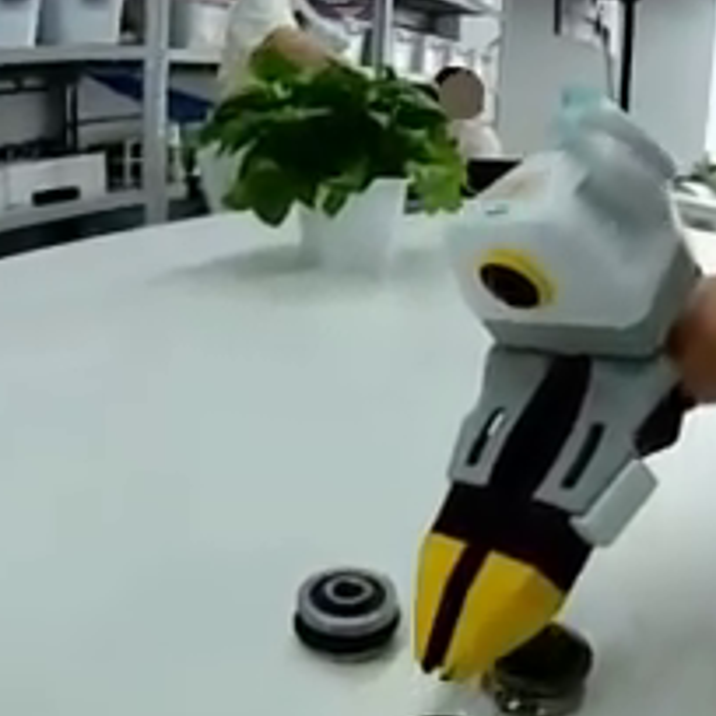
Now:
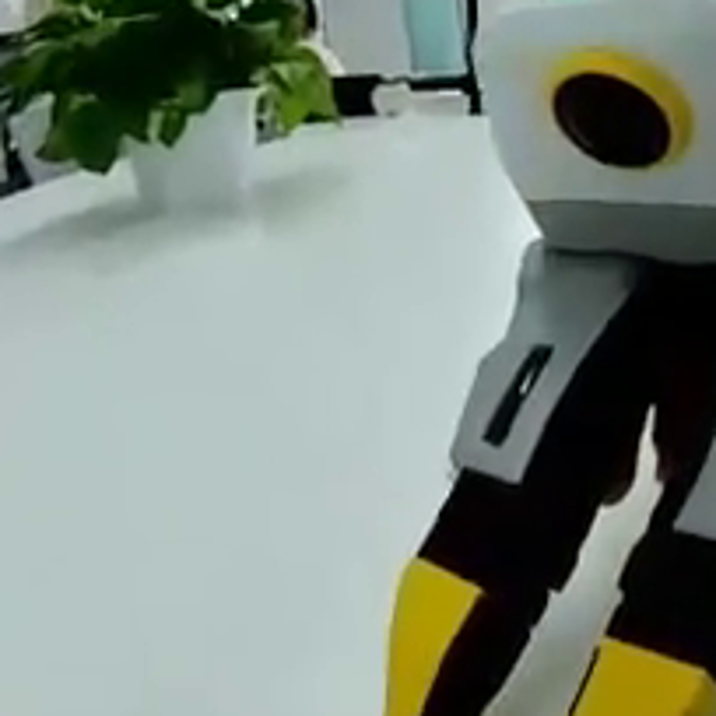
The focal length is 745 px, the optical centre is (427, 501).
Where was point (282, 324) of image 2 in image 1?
[387, 368]
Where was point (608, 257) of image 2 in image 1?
[532, 351]
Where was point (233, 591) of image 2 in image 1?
[316, 500]
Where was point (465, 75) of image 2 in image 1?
hidden
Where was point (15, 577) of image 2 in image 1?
[194, 475]
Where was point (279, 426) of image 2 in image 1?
[366, 427]
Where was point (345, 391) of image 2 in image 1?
[414, 415]
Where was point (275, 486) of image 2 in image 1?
[354, 457]
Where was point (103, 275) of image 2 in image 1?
[267, 309]
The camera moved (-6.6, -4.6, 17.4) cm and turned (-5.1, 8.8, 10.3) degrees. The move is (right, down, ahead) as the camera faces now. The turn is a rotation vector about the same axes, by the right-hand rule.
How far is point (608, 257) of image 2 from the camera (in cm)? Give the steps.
Same point in image 1: (532, 351)
Lens distortion: too large to triangulate
Depth: about 16.4 cm
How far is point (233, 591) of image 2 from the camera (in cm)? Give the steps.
Same point in image 1: (316, 500)
Lens distortion: small
With the camera's turn undone = (316, 500) rotated by (5.1, -8.8, -10.3) degrees = (191, 464)
Shift in y = 464 - 591 = -127 px
Pixels from centre = 464 - 501 = -37 px
Depth = (focal length * move down - pixels from centre * move ahead) / shift = (745 * (-4.6) - (-37) * 17.4) / (-127) = (-3427 - (-643.8)) / (-127) = -2783.2 / (-127) = 21.9 cm
